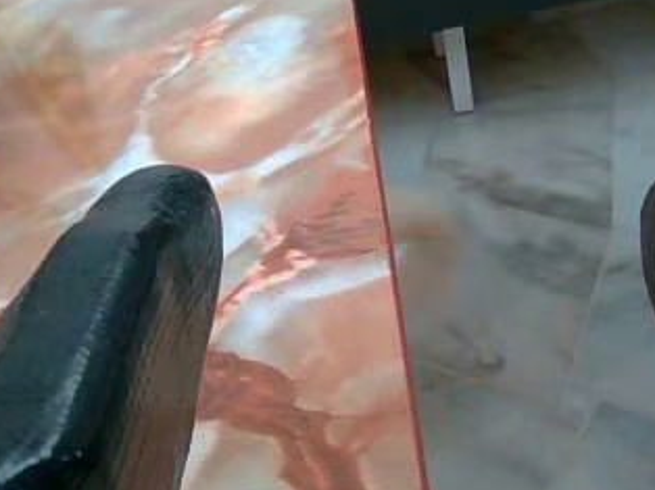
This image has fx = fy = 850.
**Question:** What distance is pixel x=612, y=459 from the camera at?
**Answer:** About 1.02 m

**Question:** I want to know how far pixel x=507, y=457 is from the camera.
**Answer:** About 1.06 m

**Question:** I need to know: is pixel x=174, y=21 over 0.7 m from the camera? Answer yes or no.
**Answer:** No

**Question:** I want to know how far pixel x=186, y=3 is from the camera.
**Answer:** About 0.34 m

